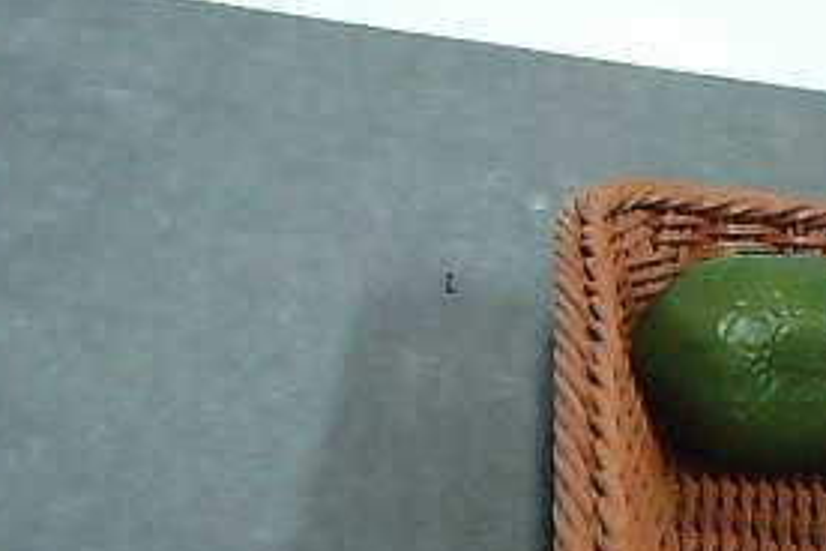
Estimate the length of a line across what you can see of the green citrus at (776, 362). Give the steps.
Real size ~ 5.8 cm
Endpoints: (776, 256), (776, 471)
Size in pixels = 471 - 256 = 215 px
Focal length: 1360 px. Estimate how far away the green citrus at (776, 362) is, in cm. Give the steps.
Distance = focal length * real size / size in pixels = 1360 * 5.8 / 215 = 36.7 cm
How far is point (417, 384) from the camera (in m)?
0.413
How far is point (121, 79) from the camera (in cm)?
59.8
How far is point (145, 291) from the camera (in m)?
0.438
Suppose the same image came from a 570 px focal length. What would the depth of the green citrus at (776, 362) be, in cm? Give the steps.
Distance = focal length * real size / size in pixels = 570 * 5.8 / 215 = 15.4 cm
